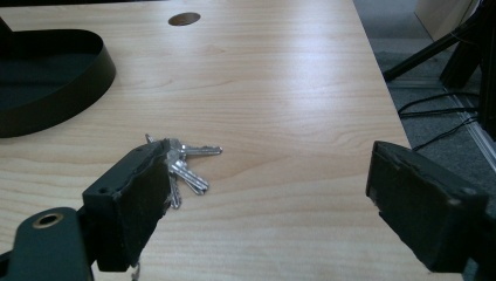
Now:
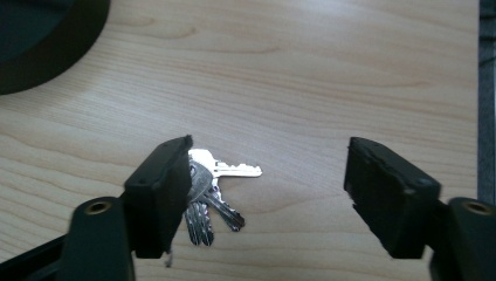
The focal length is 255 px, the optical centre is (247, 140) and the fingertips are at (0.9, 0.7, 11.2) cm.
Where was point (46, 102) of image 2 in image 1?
[57, 134]
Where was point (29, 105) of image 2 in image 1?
[44, 138]
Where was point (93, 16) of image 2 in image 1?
[100, 80]
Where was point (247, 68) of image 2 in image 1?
[209, 94]
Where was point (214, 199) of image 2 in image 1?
[182, 173]
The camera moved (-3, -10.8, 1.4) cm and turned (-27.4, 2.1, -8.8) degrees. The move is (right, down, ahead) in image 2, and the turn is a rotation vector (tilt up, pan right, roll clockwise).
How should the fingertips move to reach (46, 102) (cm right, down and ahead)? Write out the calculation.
In image 1: (57, 134)
Lens distortion: small
Corrected for the turn = (57, 134) rotated by (27.4, -2.1, 8.8) degrees = (21, -41)
Shift in y = -41 - 102 = -143 px
Pixels from centre = -41 - 140 = -181 px
Depth = (focal length · move down - pixels from centre · move ahead) / shift = (255 · (-10.8) - (-181) · 1.4) / (-143) = (-2754 - (-253.4)) / (-143) = -2500.6 / (-143) = 17.5 cm
Right of the camera ≈ -14.0 cm
Down from the camera ≈ -2.6 cm
From the fingertips = (right, down, depth) - fingertips = (-14.0, -2.6, 17.5) - (0.9, 0.7, 11.2) = (-14.9, -3.3, 6.3) cm
Is that point where the fingertips would close? no
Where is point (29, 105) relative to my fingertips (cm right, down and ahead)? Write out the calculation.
In image 1: (44, 138)
Lens distortion: small
Corrected for the turn = (44, 138) rotated by (27.4, -2.1, 8.8) degrees = (5, -38)
Shift in y = -38 - 105 = -143 px
Pixels from centre = -38 - 140 = -178 px
Depth = (focal length · move down - pixels from centre · move ahead) / shift = (255 · (-10.8) - (-178) · 1.4) / (-143) = (-2754 - (-249.2)) / (-143) = -2504.8 / (-143) = 17.5 cm
Right of the camera = (x - centre x) · depth / focal length = (29 - 247) · 17.5 / 255 = -15.0 cm
Down from the camera = (y - centre y) · depth / focal length = (105 - 140) · 17.5 / 255 = -2.4 cm
From the fingertips = (right, down, depth) - fingertips = (-15.0, -2.4, 17.5) - (0.9, 0.7, 11.2) = (-15.9, -3.1, 6.3) cm
Is that point where the fingertips would close? no
